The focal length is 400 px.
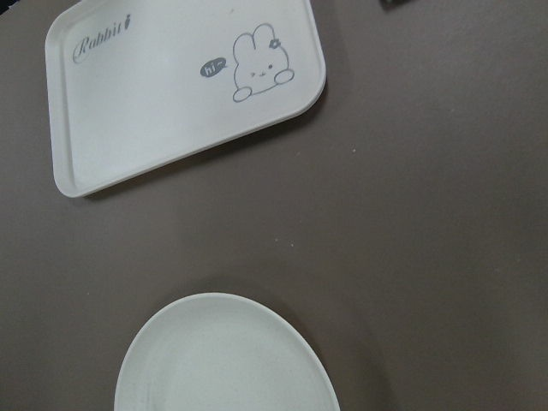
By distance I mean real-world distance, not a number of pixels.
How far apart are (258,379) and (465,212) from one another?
19.9cm

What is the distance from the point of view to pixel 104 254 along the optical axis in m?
0.40

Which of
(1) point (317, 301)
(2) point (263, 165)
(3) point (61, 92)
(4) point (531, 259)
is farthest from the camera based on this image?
(3) point (61, 92)

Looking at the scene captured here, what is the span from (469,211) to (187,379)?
0.26m

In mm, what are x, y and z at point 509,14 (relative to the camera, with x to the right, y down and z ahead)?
(164, -133, 275)

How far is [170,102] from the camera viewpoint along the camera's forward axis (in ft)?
1.26

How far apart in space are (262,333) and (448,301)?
13.9 cm

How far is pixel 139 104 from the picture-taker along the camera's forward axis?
0.40 meters

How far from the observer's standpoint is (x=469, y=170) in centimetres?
27.3

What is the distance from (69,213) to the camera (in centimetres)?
42.4

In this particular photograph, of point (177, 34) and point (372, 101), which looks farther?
point (177, 34)

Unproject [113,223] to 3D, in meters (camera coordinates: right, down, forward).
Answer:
(-0.162, 0.019, 0.397)

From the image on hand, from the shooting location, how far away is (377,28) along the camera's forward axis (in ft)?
1.02

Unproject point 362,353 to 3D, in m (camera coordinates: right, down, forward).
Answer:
(0.063, 0.108, 0.286)

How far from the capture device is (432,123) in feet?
0.94

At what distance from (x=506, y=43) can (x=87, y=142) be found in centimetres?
39.3

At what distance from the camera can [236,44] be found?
363mm

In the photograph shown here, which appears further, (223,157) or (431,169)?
(223,157)

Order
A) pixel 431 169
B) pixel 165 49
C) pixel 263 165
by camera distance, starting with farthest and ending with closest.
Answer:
pixel 165 49 > pixel 263 165 > pixel 431 169

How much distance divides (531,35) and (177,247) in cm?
31.9

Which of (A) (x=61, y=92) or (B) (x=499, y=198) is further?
(A) (x=61, y=92)

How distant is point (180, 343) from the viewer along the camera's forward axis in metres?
0.34

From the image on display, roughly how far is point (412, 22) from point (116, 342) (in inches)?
14.90
